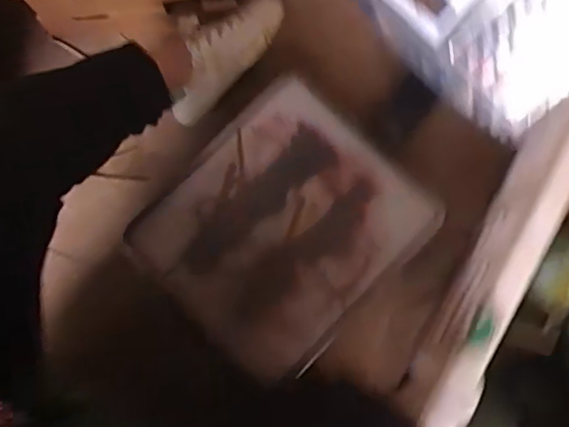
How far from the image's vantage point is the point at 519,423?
0.719 m

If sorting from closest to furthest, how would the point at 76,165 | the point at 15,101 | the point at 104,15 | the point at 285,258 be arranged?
the point at 15,101
the point at 76,165
the point at 285,258
the point at 104,15

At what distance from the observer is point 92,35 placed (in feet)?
2.850

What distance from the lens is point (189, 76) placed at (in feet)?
2.594

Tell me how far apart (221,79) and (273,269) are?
10.96 inches

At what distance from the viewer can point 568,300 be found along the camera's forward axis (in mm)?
641

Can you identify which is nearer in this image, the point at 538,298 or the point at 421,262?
the point at 538,298

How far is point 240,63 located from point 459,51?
346 millimetres

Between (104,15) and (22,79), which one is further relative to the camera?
(104,15)

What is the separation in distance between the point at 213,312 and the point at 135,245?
0.136 metres

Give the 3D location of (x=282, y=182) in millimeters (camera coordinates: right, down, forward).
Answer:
(-2, -41, 757)

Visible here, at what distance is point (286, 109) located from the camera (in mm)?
771

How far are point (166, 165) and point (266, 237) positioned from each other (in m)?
0.244

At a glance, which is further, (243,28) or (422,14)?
(243,28)

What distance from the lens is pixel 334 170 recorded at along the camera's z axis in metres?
0.759

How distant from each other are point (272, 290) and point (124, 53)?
340 mm

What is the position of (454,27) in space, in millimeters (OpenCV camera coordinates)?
(160, -176, 547)

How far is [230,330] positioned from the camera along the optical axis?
2.311 ft

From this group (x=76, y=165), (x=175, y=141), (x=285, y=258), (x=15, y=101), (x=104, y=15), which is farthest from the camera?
(x=175, y=141)

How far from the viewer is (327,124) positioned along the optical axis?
0.773 m

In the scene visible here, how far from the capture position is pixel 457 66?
0.552m

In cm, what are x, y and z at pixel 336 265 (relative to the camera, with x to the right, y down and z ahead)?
(6.6, 6.6, 74.0)

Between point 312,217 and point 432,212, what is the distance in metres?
0.155
